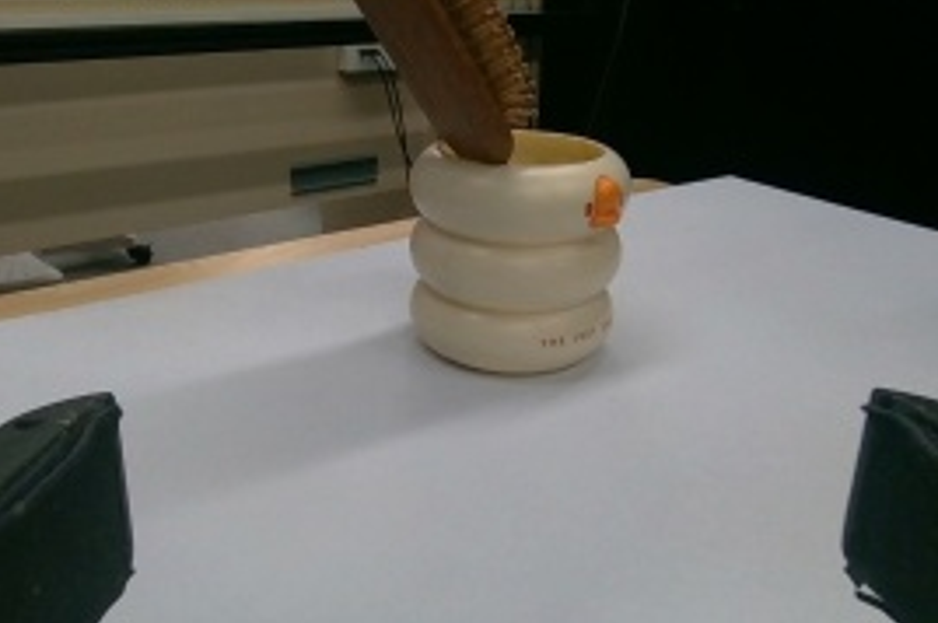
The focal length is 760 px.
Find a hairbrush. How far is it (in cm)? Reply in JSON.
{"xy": [432, 8], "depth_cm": 27.8}
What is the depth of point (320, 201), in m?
1.67
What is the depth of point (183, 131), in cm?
144.6
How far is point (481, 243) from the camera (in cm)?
34.0
